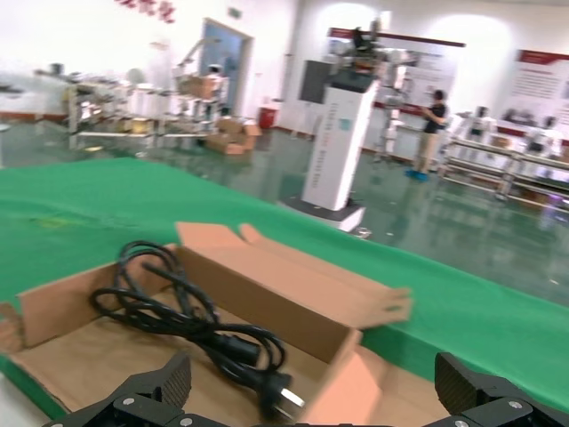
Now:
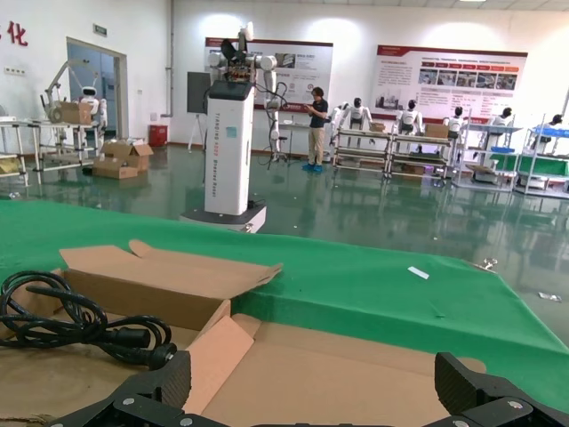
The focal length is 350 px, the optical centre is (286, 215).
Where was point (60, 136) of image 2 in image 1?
[183, 107]
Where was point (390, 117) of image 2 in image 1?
[517, 133]
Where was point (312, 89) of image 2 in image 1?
[432, 91]
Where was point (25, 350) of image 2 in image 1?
[128, 329]
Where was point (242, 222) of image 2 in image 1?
[337, 219]
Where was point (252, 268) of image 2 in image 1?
[371, 285]
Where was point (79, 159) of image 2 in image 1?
[195, 130]
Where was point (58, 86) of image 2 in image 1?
[190, 61]
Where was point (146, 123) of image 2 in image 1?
[258, 105]
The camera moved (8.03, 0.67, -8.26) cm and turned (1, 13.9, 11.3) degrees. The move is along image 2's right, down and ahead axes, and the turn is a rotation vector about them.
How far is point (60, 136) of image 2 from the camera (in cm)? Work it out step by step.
Same point in image 1: (183, 107)
Lens distortion: small
With the camera's turn undone = (183, 107) rotated by (-1, -13.9, -11.3) degrees = (61, 135)
Disparity in x = 61 - 60 = 1 px, too small to triangulate
Estimated depth ~ 491.6 cm
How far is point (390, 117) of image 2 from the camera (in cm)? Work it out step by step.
Same point in image 1: (517, 133)
Lens distortion: small
With the camera's turn undone = (517, 133) rotated by (-1, -13.9, -11.3) degrees = (393, 117)
Disparity in x = 393 - 390 = 3 px, too small to triangulate
Estimated depth ~ 626.2 cm
